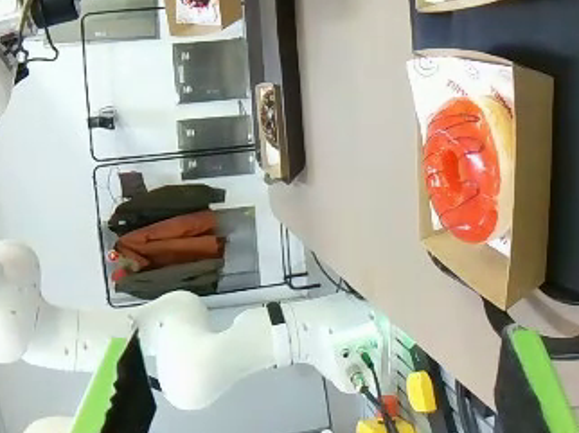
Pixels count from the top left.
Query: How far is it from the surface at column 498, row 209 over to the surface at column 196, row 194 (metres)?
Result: Best guess: 3.912 metres.
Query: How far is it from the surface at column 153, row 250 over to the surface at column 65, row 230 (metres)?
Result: Best guess: 0.594 metres.
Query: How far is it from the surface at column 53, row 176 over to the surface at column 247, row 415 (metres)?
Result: Best guess: 2.143 metres.
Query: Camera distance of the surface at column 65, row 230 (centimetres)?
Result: About 407.9 centimetres from the camera.
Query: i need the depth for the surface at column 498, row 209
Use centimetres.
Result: Roughly 36.1 centimetres.
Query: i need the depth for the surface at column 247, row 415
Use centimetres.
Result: 455.9 centimetres or so.
